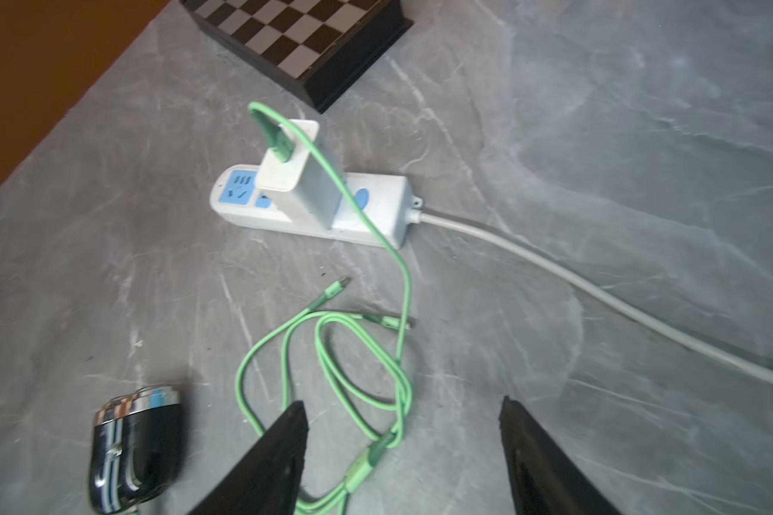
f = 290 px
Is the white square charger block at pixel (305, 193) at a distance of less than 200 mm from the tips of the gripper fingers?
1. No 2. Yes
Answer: 2. Yes
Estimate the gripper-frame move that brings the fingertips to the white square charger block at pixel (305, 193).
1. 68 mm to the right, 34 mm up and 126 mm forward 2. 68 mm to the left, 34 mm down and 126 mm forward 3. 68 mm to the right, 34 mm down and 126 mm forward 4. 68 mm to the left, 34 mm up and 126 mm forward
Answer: 4. 68 mm to the left, 34 mm up and 126 mm forward
